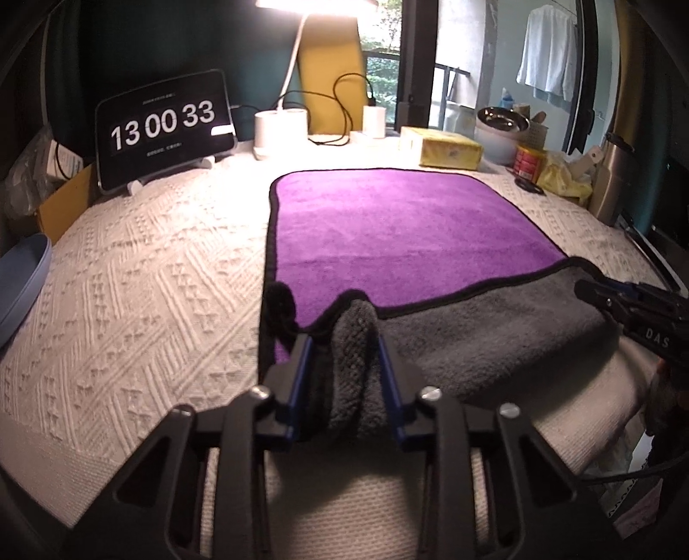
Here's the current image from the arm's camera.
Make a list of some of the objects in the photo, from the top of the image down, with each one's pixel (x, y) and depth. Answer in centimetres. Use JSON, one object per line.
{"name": "stainless steel bowl", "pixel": [501, 119], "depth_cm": 41.7}
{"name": "white power adapter", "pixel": [374, 121], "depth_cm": 39.3}
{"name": "black tablet", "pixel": [153, 130], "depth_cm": 29.5}
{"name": "white desk lamp", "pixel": [281, 131], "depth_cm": 38.1}
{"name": "yellow tissue box", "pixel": [425, 147], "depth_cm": 35.1}
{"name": "red and yellow can", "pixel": [528, 164], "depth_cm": 36.7}

